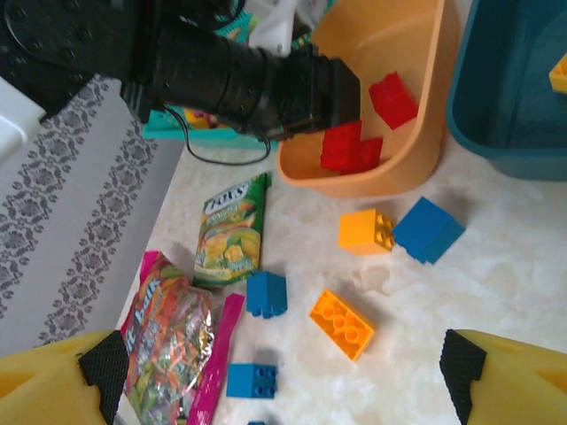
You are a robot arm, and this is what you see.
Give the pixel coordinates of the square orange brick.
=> [365, 230]
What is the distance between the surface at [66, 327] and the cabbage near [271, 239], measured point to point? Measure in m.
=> not in view
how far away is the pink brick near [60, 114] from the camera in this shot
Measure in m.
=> no pink brick in view
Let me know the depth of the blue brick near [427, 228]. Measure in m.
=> approx. 0.267m
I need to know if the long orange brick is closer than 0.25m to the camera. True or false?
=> false
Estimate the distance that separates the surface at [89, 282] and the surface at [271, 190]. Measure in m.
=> approx. 0.447m
